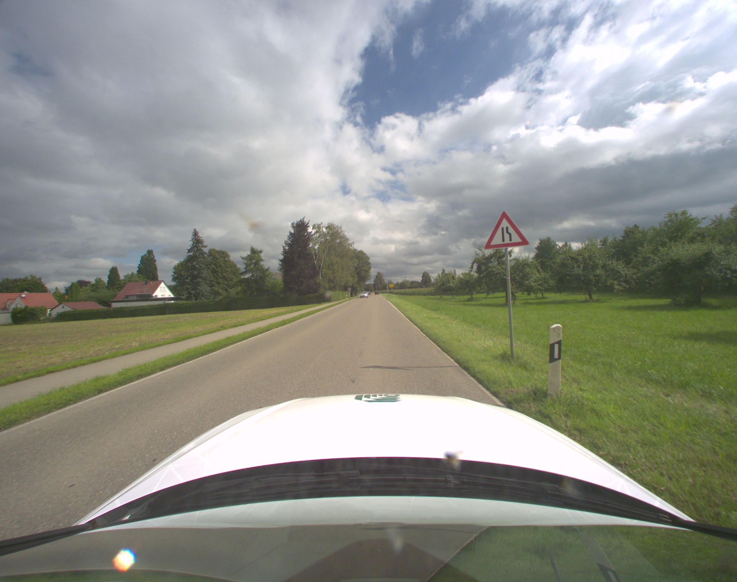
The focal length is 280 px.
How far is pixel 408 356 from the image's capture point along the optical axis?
249 inches

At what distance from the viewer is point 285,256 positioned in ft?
216

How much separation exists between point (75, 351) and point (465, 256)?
20.2 metres

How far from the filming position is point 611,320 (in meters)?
13.0

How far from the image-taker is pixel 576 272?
94.2ft

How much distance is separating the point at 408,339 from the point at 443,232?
3855mm

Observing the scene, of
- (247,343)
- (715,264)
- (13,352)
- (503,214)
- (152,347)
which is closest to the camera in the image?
(503,214)

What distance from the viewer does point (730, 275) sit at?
17.6m

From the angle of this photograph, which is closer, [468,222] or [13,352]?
[468,222]

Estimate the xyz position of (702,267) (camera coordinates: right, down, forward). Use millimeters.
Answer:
(22905, -1471, 19189)

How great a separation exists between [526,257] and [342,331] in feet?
76.3

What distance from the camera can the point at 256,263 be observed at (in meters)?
70.9

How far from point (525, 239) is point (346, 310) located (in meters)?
17.4

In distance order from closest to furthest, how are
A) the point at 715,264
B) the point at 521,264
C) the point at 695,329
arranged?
the point at 695,329
the point at 715,264
the point at 521,264

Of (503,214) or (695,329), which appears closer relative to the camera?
(503,214)

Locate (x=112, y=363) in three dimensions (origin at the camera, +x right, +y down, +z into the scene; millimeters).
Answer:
(-8883, 2490, 9385)

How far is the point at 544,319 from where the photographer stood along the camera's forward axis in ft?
44.1

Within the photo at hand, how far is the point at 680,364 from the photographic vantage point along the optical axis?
15.6 ft

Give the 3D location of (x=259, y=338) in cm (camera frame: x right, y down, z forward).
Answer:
(-413, 173, 996)

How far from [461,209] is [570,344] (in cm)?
469

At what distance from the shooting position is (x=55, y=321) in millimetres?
72916

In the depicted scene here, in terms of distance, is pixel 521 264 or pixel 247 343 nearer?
pixel 247 343

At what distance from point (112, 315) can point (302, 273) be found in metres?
52.2
